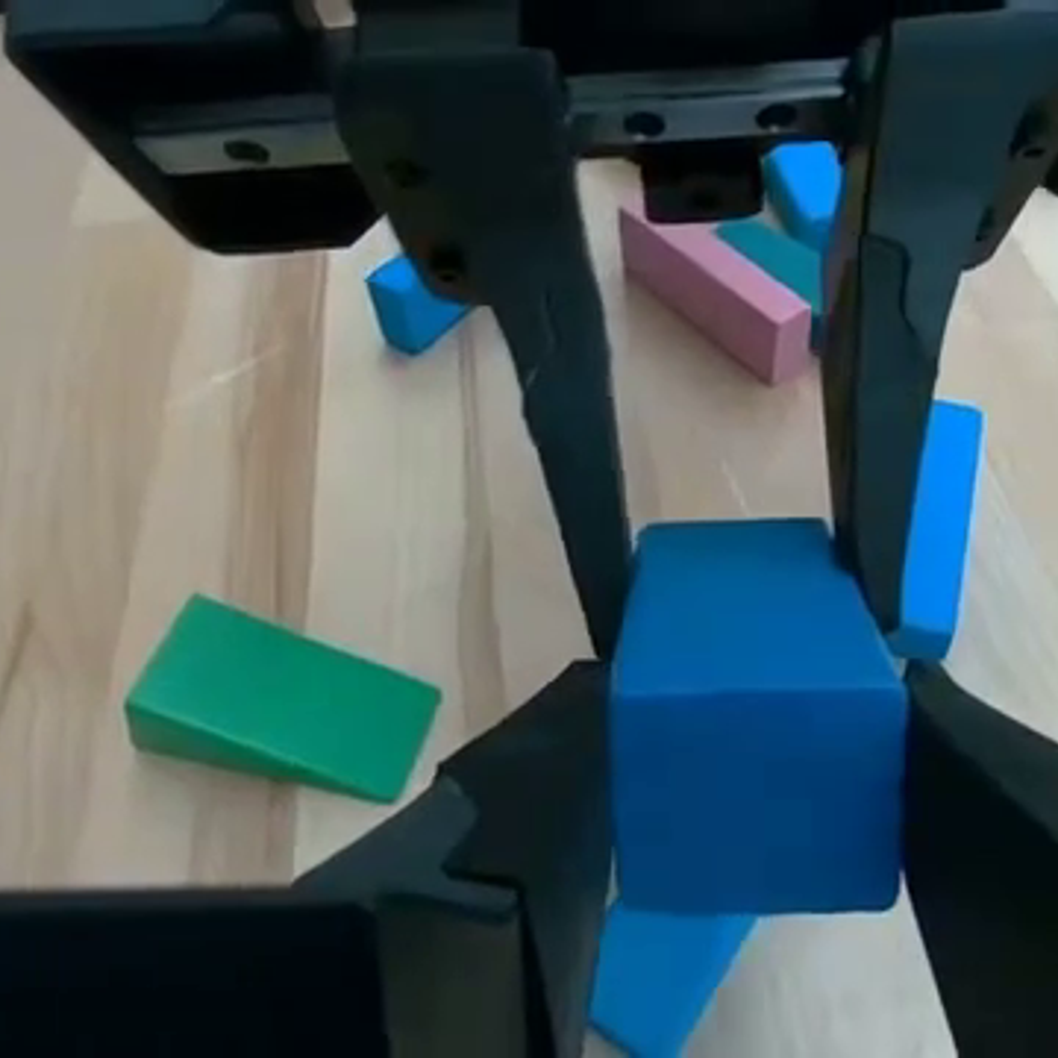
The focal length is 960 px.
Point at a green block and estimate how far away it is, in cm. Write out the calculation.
Position in the image: (254, 703)
Edge pixels: (148, 663), (411, 766)
Size in pixels = √((411 - 148)² + (766 - 663)²) = 282 px
Actual size ≈ 6.1 cm
Distance from the camera = focal length × actual size / size in pixels = 960 × 6.1 / 282 = 20.8 cm
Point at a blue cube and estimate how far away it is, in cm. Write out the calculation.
Position in the image: (407, 318)
Edge pixels: (374, 271), (439, 336)
Size in pixels = √((439 - 374)² + (336 - 271)²) = 92 px
Actual size ≈ 2.7 cm
Distance from the camera = focal length × actual size / size in pixels = 960 × 2.7 / 92 = 28.2 cm
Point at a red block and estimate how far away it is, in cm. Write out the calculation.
Position in the image: (724, 295)
Edge pixels: (688, 318), (738, 256)
Size in pixels = √((738 - 688)² + (318 - 256)²) = 80 px
Actual size ≈ 2.5 cm
Distance from the camera = focal length × actual size / size in pixels = 960 × 2.5 / 80 = 30.0 cm
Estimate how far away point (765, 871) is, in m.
0.097
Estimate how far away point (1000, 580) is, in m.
0.244
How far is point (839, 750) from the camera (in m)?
0.094
